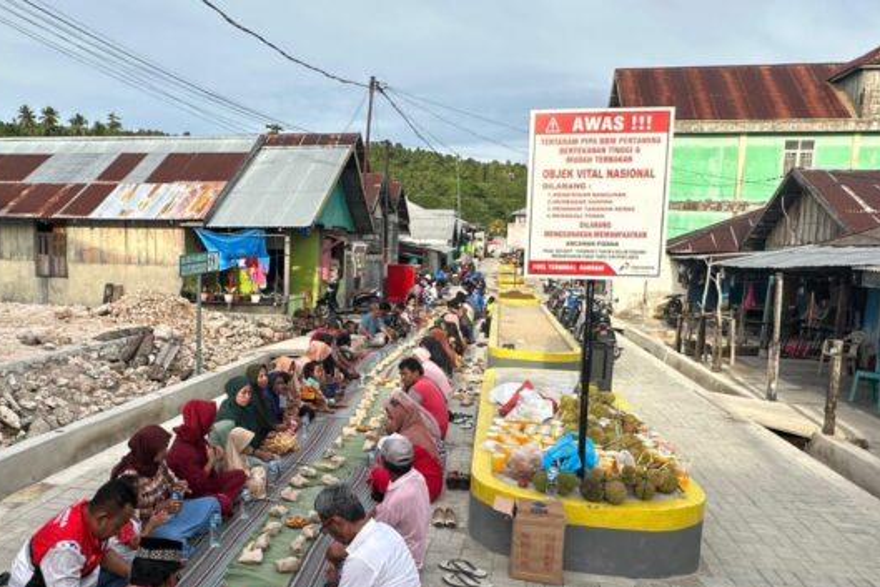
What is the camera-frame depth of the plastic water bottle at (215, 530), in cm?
546.1
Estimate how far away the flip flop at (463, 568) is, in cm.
518.8
